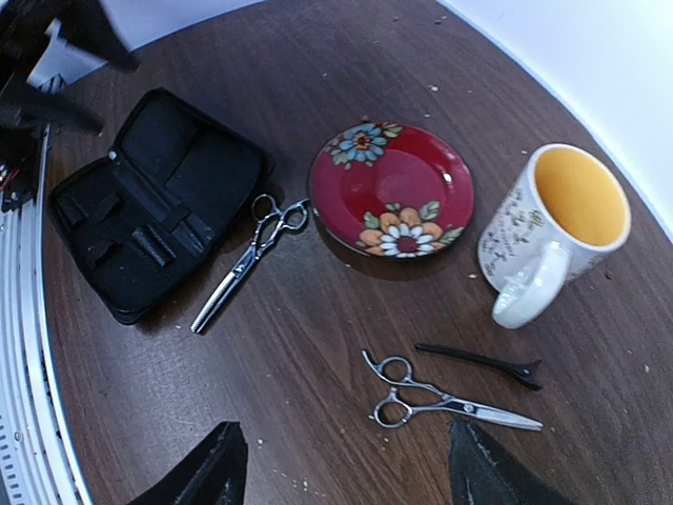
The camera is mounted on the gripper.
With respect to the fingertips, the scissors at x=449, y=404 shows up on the right side of the frame.
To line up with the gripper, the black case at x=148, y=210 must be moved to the right in this image.
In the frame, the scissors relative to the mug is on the left.
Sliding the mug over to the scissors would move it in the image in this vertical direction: down.
